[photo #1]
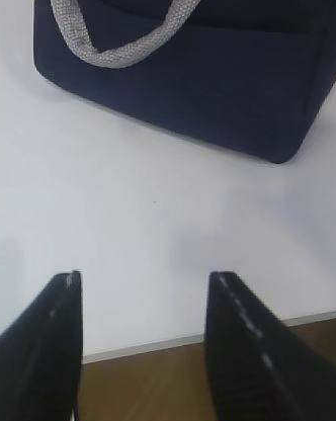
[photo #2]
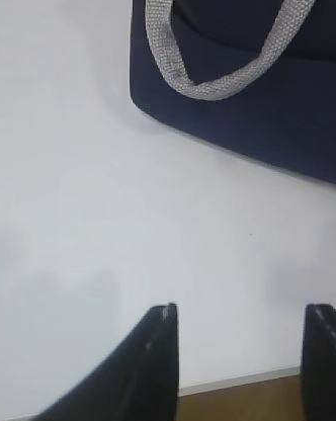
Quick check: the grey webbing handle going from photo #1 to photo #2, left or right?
right
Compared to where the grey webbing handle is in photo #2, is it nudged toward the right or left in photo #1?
left
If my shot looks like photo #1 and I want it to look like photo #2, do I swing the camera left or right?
left
